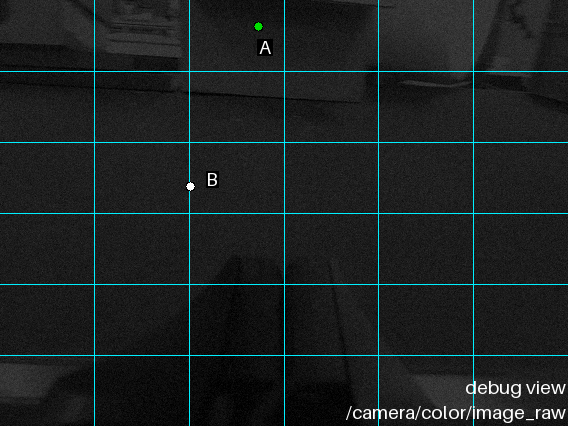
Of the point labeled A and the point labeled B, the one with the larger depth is the point labeled A.
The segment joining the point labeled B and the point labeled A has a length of 60.9 centimetres.
